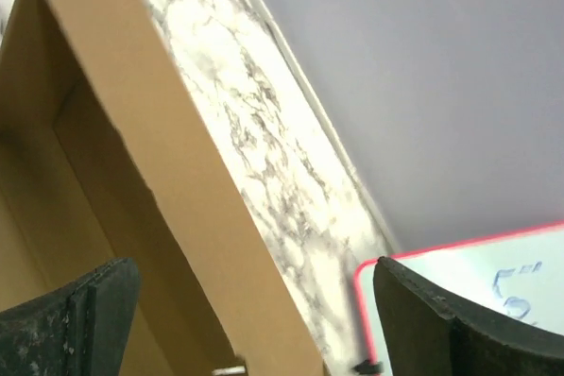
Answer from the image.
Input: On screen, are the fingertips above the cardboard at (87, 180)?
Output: No.
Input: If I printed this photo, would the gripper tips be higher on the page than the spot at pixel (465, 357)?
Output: Yes.
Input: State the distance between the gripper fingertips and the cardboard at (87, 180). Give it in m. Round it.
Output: 0.27 m.
